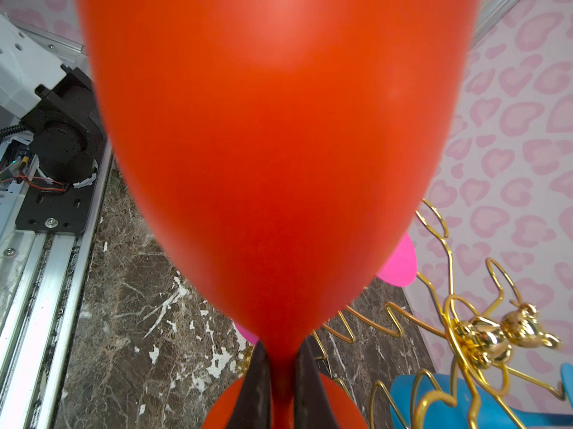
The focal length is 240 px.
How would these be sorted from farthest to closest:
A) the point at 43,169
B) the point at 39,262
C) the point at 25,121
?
the point at 43,169, the point at 39,262, the point at 25,121

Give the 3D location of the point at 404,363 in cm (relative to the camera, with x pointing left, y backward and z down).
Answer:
(-26.2, -54.3, 31.0)

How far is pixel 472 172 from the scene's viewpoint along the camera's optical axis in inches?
24.14

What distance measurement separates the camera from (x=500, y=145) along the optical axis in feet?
1.884

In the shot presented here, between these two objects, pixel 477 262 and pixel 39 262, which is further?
pixel 477 262

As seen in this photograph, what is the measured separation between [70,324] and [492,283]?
77.6 cm

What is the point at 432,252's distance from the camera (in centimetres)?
66.3

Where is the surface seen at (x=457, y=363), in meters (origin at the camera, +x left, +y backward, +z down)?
(-0.132, -0.190, 0.108)

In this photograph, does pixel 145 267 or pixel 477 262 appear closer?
pixel 145 267

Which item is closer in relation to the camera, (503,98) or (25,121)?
(25,121)

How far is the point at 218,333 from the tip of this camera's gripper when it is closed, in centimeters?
31.6

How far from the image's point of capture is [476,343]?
18.2 centimetres

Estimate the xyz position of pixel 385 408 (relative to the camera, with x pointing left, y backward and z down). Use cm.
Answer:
(-18.8, -46.0, 34.4)

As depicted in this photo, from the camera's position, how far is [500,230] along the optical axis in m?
0.555

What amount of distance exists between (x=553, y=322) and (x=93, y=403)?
758mm

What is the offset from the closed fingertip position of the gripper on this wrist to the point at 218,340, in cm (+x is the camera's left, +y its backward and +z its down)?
(10.2, -26.7, 12.9)

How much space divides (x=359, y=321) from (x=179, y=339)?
37.2cm

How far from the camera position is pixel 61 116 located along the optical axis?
261mm

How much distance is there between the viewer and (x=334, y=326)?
0.491 meters

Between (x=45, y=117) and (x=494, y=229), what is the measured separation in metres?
0.814

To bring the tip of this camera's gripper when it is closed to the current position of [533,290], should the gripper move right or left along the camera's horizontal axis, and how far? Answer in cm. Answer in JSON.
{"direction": "right", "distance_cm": 50.2}

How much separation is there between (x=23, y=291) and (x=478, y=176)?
34.02 inches

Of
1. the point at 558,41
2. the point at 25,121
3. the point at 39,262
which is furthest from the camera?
the point at 558,41

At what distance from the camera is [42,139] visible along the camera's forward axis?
27.0 cm

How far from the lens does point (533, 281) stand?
503mm

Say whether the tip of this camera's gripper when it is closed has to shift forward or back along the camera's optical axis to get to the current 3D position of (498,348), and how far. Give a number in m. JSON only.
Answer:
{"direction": "forward", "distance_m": 0.081}

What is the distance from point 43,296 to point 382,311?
62.5 centimetres
